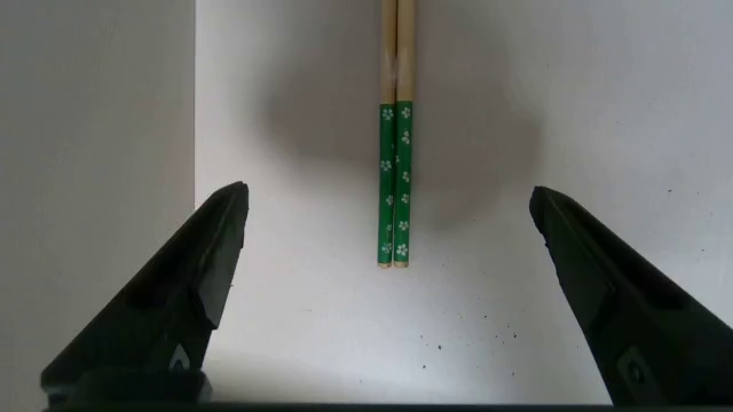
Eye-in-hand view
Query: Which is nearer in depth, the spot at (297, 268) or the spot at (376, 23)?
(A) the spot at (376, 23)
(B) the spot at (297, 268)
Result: A
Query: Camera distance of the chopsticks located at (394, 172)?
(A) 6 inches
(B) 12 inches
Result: A
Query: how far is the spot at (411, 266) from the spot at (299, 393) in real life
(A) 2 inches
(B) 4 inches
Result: B
